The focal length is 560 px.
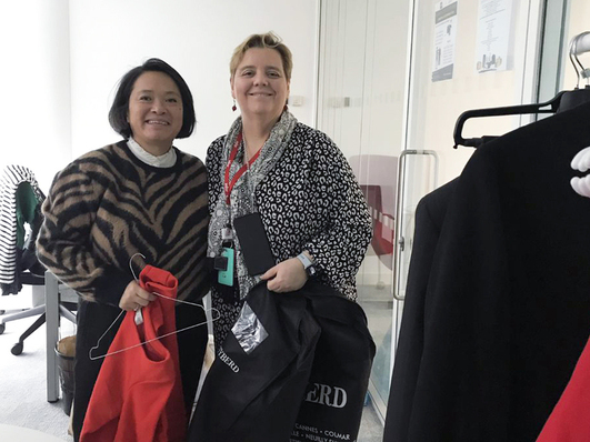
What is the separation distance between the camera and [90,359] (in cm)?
172

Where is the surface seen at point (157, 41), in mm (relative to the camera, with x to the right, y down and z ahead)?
(-1267, -1650, 5104)

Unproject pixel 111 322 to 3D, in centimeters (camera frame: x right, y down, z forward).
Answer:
(-57, 31, 171)

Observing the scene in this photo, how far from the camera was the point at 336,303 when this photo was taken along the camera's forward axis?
4.87 feet

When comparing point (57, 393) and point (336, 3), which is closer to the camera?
point (57, 393)

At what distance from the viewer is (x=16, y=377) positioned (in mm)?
3219

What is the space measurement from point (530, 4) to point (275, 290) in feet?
3.19

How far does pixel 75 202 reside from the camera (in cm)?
167

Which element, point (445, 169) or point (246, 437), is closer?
point (246, 437)

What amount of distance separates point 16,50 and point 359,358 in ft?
14.1

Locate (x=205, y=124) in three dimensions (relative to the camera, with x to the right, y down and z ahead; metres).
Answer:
(-0.84, -0.90, 5.19)

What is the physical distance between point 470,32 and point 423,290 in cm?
115

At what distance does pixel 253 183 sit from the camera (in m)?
1.61

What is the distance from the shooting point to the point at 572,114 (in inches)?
26.0

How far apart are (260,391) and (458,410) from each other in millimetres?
824

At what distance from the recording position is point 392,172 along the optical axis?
8.15 feet

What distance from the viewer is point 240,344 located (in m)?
1.51

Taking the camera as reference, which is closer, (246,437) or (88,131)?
(246,437)

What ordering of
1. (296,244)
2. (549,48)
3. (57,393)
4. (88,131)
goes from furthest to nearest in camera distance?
1. (88,131)
2. (57,393)
3. (296,244)
4. (549,48)

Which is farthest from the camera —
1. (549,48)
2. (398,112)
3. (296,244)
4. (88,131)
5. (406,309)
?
(88,131)

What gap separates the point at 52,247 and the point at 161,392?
54 centimetres

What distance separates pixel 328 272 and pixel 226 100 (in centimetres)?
389

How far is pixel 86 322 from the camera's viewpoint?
5.67 ft
